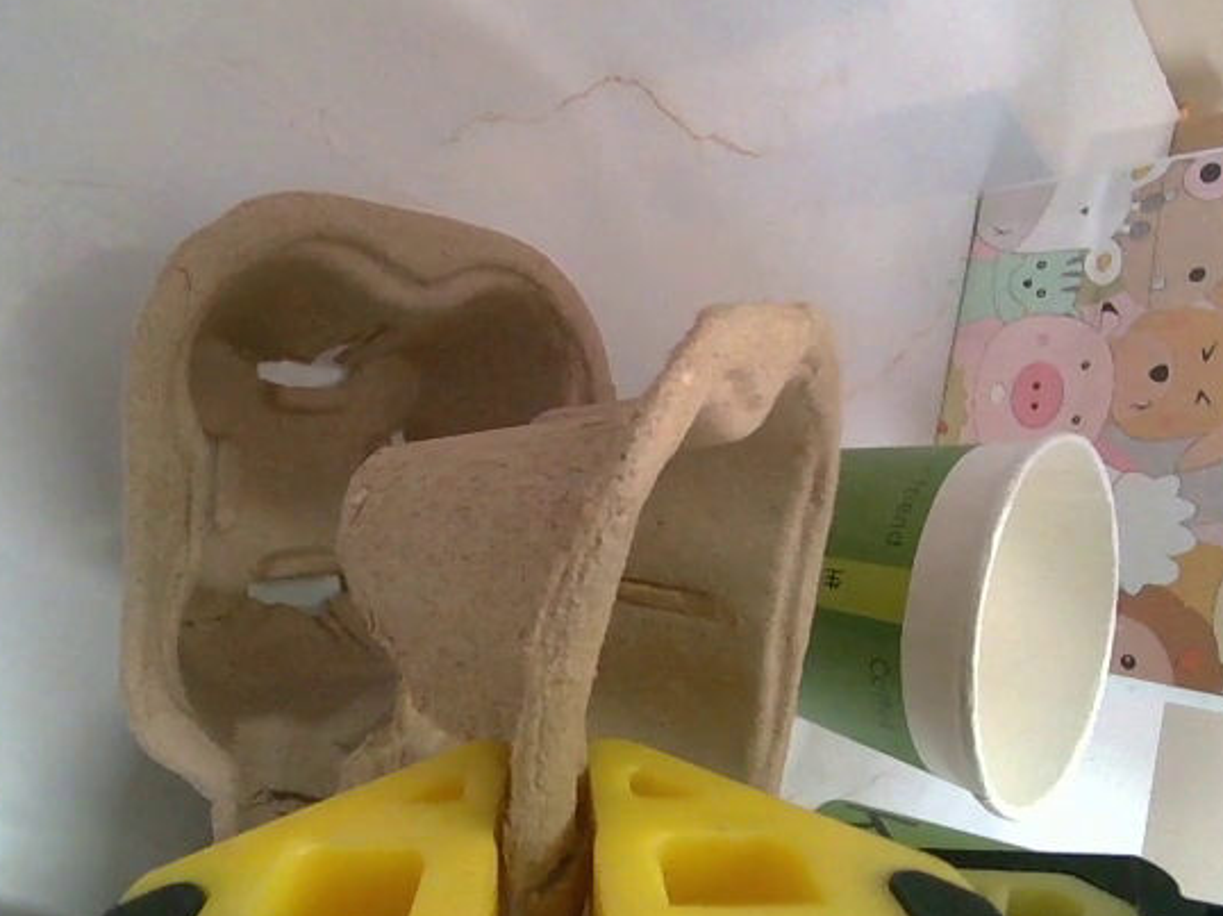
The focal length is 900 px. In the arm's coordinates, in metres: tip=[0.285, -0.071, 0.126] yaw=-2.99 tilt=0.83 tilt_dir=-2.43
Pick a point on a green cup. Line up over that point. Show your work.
Green cup: at (894, 592)
Going straight down, the gripper lands at: (171, 621)
Error right in the image ≈ 0.120 m
Error up in the image ≈ 0.000 m
Image right, in the arm's axes = (cos(yaw), sin(yaw)) = (cos(-2.99), sin(-2.99)) = (-0.989, -0.151)
Image up, in the arm's axes = (-sin(yaw), cos(yaw)) = (0.151, -0.989)
Move = error right · image right + error up · image up = 0.120 · (-0.989, -0.151) + 0.000 · (0.151, -0.989) = (-0.119, -0.018) m
Goal = tip + move = (0.285, -0.071) + (-0.119, -0.018) = (0.166, -0.089) m
Distance to move = √((-0.119)² + (-0.018)²) = 0.120 m
Lined up to begin with (within 0.02 m)? 0.120 ≥ 0.02, so no
